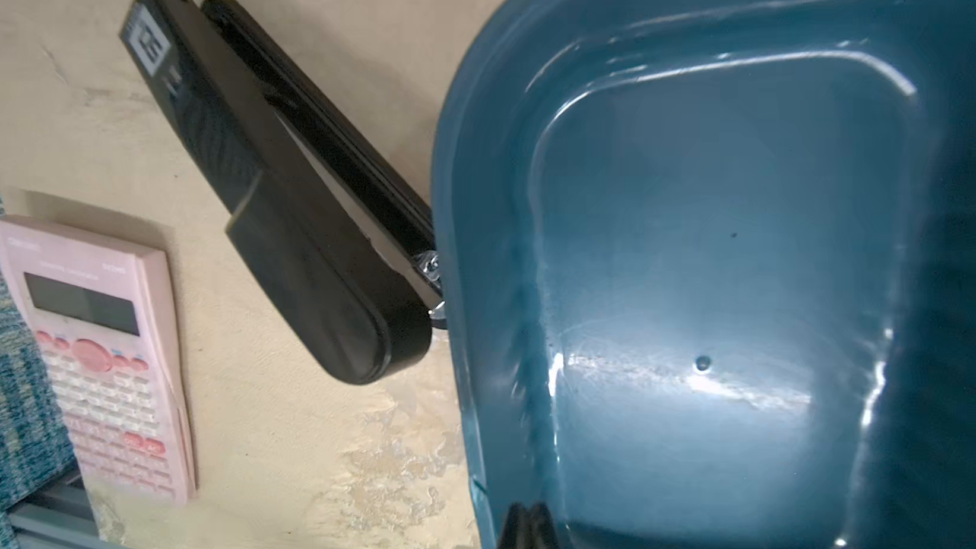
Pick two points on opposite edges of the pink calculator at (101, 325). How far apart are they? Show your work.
True size ≈ 15.2 cm
Opposite edges: (72, 228), (154, 496)
Apparent size = √((154 - 72)² + (496 - 228)²) = 280 px
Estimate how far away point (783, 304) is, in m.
0.15
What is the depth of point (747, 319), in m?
0.16
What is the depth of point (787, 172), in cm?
13.7
